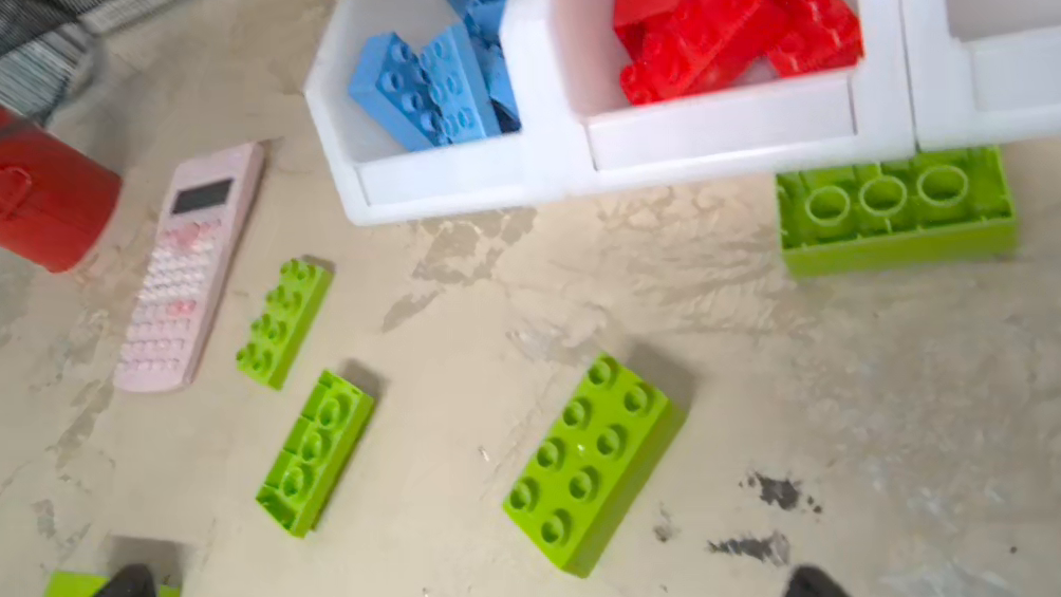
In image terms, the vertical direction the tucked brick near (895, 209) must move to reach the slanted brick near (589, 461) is down.
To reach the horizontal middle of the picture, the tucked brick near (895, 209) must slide left.
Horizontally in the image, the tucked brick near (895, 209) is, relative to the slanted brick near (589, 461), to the right.
